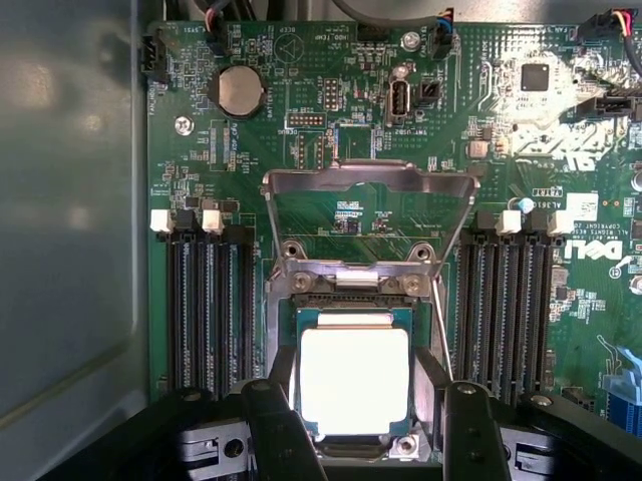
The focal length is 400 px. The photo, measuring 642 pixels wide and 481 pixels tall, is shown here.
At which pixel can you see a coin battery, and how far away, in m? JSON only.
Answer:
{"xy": [238, 90], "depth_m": 0.161}

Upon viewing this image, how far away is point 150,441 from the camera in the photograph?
83 mm

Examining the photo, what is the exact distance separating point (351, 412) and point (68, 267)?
10.7 centimetres

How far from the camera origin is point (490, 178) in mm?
165

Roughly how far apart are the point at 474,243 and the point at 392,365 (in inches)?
2.28

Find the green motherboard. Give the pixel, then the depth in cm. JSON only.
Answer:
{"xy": [332, 131], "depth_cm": 16.5}

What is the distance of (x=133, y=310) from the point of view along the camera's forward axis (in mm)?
166

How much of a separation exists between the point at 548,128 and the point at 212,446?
16.9 centimetres

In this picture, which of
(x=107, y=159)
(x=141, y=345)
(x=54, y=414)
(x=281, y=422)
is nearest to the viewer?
(x=281, y=422)

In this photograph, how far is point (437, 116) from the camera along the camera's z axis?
164 millimetres

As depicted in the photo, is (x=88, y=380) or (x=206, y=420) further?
(x=88, y=380)

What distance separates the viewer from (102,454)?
0.078 metres

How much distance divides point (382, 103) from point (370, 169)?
70mm

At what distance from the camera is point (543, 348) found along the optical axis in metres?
0.165

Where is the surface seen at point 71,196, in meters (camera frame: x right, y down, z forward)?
(-0.079, -0.015, 0.125)

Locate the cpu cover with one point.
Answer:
[366,179]

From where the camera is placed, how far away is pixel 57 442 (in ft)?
0.399

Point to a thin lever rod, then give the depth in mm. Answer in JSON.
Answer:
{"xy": [440, 325], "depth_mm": 164}

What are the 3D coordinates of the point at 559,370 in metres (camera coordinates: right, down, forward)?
(0.104, 0.054, 0.170)

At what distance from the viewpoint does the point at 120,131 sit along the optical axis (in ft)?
0.502

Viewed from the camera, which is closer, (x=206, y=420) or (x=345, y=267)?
(x=206, y=420)
